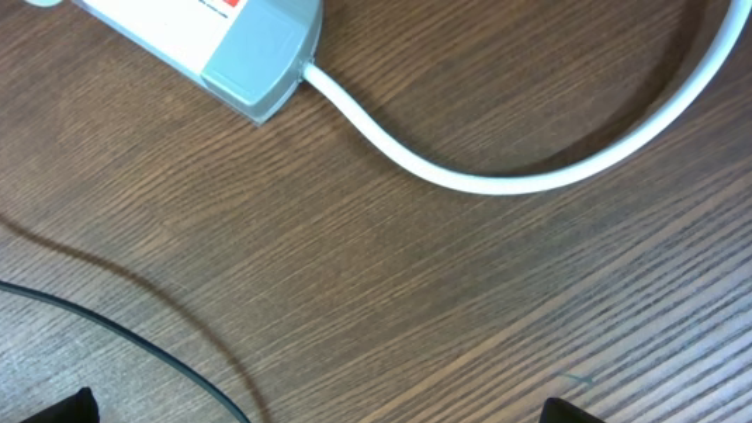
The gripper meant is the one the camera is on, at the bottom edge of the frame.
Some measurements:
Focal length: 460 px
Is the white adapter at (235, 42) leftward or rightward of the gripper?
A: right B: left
B
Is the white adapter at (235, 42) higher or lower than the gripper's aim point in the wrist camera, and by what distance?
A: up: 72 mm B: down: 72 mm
A
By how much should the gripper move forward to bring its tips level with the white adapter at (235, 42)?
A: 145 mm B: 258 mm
A
